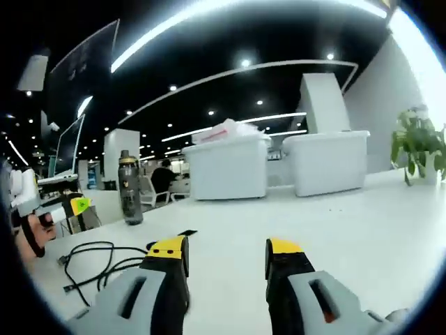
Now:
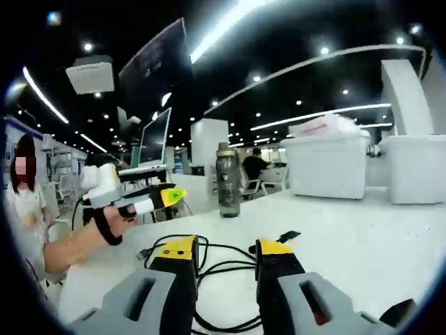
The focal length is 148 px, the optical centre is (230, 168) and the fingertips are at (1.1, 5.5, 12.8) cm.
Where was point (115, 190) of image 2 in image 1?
[35, 197]
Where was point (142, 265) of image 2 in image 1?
[63, 271]
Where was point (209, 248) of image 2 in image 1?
[114, 250]
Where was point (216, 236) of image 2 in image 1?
[121, 240]
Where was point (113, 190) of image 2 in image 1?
[33, 197]
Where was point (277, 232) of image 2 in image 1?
[175, 232]
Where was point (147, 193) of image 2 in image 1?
[60, 202]
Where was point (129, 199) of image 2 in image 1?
[46, 208]
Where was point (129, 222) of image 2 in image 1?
[48, 232]
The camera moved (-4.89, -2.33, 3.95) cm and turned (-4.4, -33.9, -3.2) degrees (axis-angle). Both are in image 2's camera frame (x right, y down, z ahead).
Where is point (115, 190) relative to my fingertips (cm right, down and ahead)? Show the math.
Match in image 1: (35, 197)
Lens distortion: too large to triangulate
Depth by eye ≈ 19.0 cm
Right of the camera ≈ -19.3 cm
Down from the camera ≈ 3.7 cm
From the fingertips = (right, down, depth) - fingertips = (-19.3, 3.7, 19.0) - (1.1, 5.5, 12.8) = (-20.4, -1.8, 6.2) cm
Is that point where the fingertips would close? no
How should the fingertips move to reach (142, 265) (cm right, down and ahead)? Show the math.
Match in image 1: (63, 271)
Lens distortion: too large to triangulate
Depth by eye ≈ 19.0 cm
Right of the camera ≈ -16.1 cm
Down from the camera ≈ 17.8 cm
From the fingertips = (right, down, depth) - fingertips = (-16.1, 17.8, 19.0) - (1.1, 5.5, 12.8) = (-17.2, 12.3, 6.2) cm
Is that point where the fingertips would close? no
